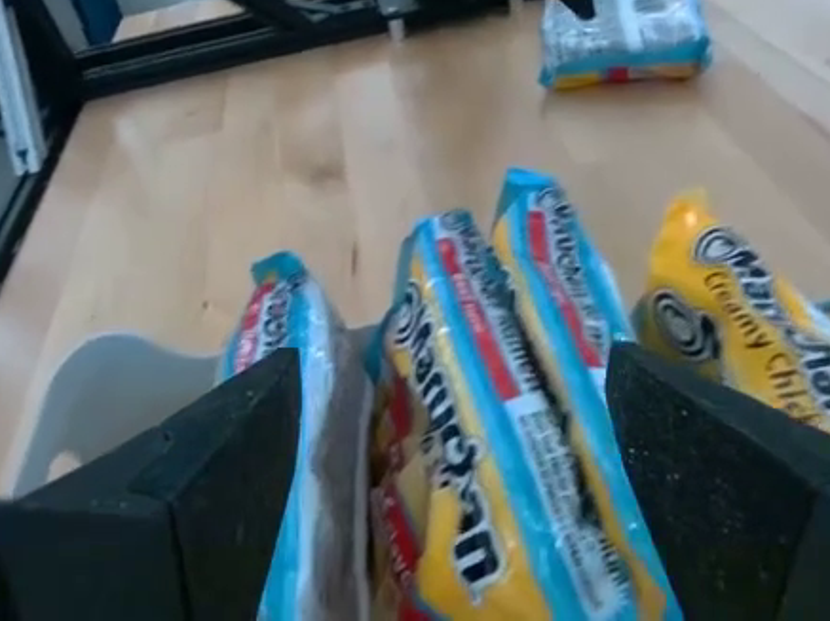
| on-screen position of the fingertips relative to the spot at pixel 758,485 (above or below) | above |
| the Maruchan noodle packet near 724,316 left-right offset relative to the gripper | right: 3 inches |
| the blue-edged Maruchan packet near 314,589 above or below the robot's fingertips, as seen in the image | below |
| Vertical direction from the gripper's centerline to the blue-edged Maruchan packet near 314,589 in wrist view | down |
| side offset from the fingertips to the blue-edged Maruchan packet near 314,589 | left: 1 inch |
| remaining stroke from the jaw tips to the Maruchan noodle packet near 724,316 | 2 inches |
